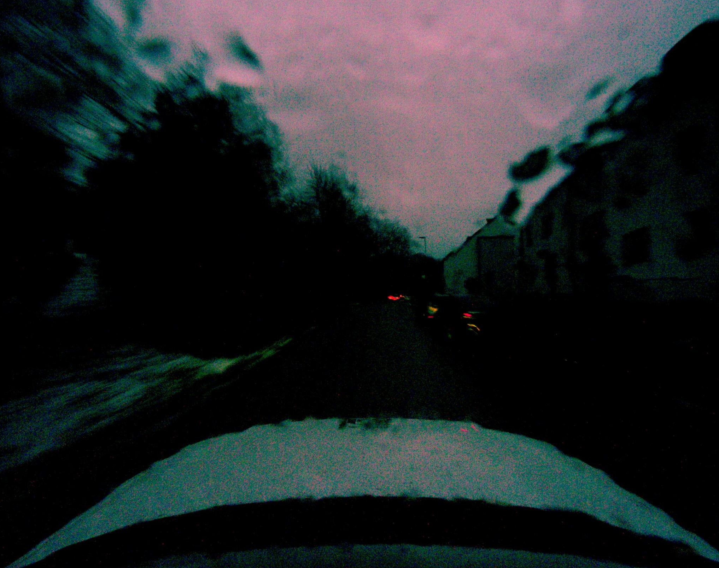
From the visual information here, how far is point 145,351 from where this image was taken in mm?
6711

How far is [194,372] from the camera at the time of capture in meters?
5.70

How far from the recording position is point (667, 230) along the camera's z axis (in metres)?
13.1

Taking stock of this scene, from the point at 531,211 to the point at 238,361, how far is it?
24.3 meters

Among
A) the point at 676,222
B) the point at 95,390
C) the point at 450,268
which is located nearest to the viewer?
the point at 95,390

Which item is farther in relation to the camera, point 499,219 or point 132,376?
point 499,219

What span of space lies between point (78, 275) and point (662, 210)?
24252mm

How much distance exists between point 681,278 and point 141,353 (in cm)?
1707

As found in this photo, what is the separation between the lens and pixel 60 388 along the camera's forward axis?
4.75m

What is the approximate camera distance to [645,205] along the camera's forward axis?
14159mm

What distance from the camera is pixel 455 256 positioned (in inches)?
1611

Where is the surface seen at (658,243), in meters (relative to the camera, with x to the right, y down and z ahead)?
(11.79, -1.56, 13.50)

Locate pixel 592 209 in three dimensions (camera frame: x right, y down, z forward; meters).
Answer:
(12.06, -3.81, 17.75)

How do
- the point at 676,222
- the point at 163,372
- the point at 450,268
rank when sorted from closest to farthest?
the point at 163,372, the point at 676,222, the point at 450,268

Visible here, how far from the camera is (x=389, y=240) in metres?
26.5

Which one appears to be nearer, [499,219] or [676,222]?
[676,222]

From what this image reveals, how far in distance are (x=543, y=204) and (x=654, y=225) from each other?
982cm

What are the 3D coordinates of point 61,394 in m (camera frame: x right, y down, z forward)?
(-4.02, 1.48, 4.61)

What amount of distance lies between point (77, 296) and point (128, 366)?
8.90 metres

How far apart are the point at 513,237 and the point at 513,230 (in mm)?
1449

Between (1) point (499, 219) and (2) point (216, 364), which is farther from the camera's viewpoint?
(1) point (499, 219)

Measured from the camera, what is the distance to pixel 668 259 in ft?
42.7

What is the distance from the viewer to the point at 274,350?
29.2 ft
